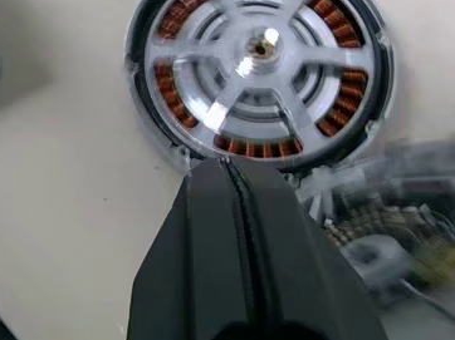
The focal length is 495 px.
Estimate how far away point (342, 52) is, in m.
0.178
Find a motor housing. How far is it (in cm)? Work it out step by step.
Position in the image: (181, 19)
Endpoints: (124, 50), (393, 65)
Size in pixels = √((393 − 124)² + (65 − 50)²) = 269 px
Real size ≈ 10.0 cm
Depth = focal length × real size / size in pixels = 495 × 10.0 / 269 = 18.4 cm
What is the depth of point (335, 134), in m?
0.170
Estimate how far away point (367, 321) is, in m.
0.061
